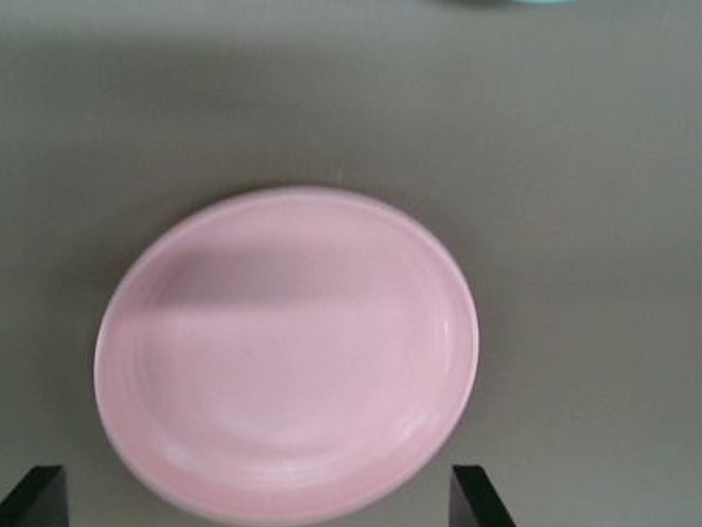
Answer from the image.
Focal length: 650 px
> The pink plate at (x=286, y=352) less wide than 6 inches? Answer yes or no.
no
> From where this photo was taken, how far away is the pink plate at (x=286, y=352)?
around 0.351 metres
